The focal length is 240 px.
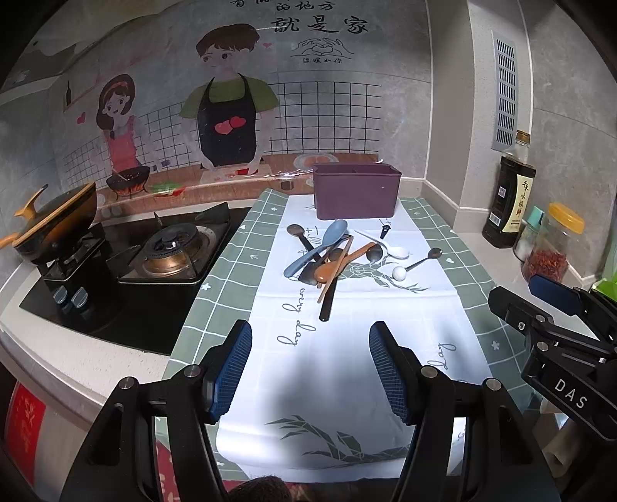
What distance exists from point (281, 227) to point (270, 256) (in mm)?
102

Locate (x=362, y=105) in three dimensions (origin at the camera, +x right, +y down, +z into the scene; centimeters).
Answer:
(13.3, -39.0, 49.5)

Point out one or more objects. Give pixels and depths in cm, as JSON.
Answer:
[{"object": "wooden spoon", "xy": [329, 267], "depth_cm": 35.4}, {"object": "gas stove", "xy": [169, 251], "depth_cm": 36.6}, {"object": "white spoon", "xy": [390, 247], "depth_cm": 40.9}, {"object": "blue spoon", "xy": [319, 247], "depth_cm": 40.5}, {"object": "empty purple holder", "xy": [354, 189], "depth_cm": 47.1}, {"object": "metal spoon", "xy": [423, 258], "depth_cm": 38.8}]

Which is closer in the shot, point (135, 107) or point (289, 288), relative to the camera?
point (289, 288)

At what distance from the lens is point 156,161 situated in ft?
1.83

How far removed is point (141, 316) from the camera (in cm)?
28.3

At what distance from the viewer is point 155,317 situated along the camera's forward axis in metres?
0.28

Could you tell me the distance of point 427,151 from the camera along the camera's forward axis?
55.5 cm

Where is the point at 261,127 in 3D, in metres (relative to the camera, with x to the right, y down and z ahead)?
(-0.124, -0.342, 0.530)

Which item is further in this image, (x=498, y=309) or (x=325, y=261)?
(x=325, y=261)

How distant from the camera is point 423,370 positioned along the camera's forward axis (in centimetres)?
7.2

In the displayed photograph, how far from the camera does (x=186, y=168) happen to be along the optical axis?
58.1cm

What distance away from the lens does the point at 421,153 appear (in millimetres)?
562

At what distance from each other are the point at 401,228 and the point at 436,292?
0.20m

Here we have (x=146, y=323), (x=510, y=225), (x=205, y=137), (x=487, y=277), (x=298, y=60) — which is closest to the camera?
(x=146, y=323)

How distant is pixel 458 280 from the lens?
33.4 centimetres

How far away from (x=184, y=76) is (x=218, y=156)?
0.27 metres

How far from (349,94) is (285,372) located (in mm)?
599
